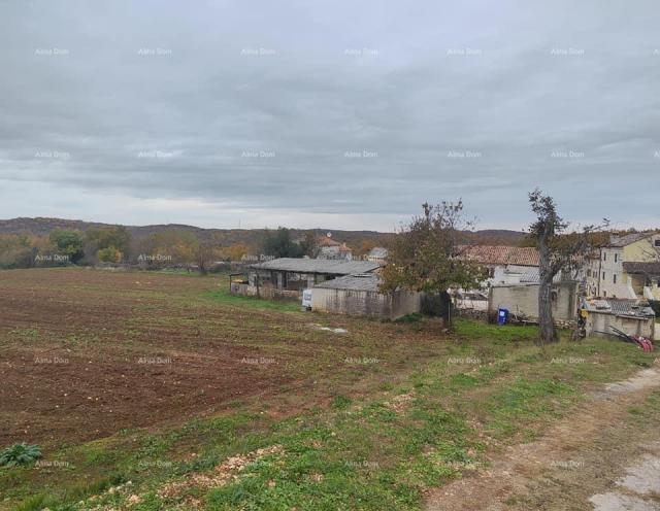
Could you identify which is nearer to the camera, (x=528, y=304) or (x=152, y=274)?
(x=528, y=304)

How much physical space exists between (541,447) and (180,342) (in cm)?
1447

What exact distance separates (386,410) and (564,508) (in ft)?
12.8

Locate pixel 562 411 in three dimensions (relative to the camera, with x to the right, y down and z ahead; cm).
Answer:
(474, 318, 937)

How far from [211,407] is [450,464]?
6.08 metres

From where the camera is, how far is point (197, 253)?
6944cm

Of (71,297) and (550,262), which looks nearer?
(550,262)

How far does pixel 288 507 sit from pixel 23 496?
13.7 feet

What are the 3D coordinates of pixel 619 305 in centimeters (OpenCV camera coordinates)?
(1444, 250, 2297)

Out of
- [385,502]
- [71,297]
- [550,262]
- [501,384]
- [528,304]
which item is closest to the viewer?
[385,502]

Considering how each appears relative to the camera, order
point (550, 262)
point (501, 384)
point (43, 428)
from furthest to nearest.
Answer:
point (550, 262)
point (501, 384)
point (43, 428)

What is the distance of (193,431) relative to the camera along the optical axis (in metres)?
9.03

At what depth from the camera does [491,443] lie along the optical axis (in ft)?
24.9

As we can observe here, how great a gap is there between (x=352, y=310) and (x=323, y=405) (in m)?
16.9

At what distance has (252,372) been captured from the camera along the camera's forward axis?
14.1 meters

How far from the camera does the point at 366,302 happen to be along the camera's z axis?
2689cm

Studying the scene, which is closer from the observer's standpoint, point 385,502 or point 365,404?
point 385,502

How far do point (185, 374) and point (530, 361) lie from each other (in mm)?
10481

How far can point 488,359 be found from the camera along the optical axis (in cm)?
1532

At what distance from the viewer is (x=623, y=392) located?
11.0 meters

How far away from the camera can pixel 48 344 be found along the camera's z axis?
1759 centimetres

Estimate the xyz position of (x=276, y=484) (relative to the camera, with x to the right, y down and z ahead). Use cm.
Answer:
(-66, 286, 573)

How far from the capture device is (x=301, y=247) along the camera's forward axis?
5731 cm
